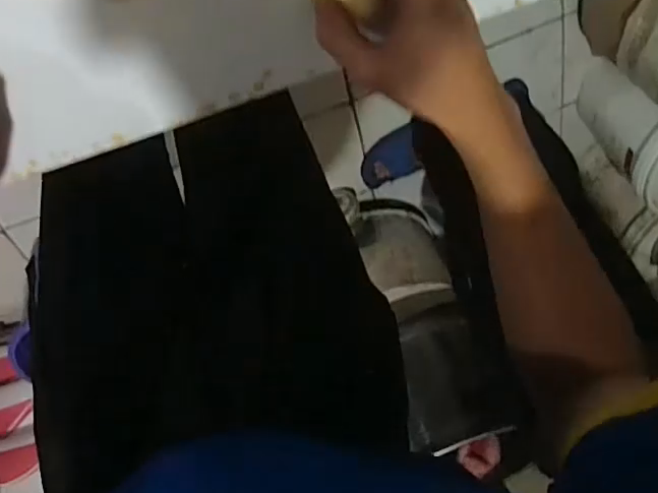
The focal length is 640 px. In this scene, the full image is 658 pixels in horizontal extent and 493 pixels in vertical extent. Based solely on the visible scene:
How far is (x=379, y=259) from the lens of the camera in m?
1.551

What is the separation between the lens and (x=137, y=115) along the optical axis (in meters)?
0.416

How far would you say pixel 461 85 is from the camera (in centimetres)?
36.8

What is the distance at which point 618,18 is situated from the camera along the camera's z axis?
1.291 meters

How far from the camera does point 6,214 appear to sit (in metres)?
1.357

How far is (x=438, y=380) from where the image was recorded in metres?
1.377

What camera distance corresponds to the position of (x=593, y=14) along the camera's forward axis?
139.0cm

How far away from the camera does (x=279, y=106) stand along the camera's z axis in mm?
782
